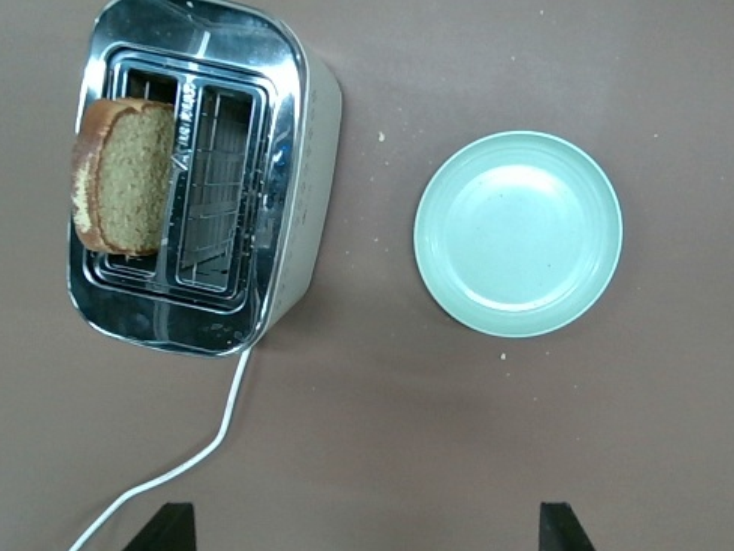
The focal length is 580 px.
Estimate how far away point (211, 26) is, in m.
0.377
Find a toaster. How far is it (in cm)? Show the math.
Location: (297, 152)
Edges: (179, 352), (223, 1)
Apparent size = √((223 − 179)² + (352 − 1)²) = 354 px
Physical size ≈ 24.2 cm
Depth = focal length × physical size / apparent size = 580 × 24.2 / 354 = 39.6 cm
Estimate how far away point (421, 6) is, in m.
0.541
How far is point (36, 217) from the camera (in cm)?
59.1
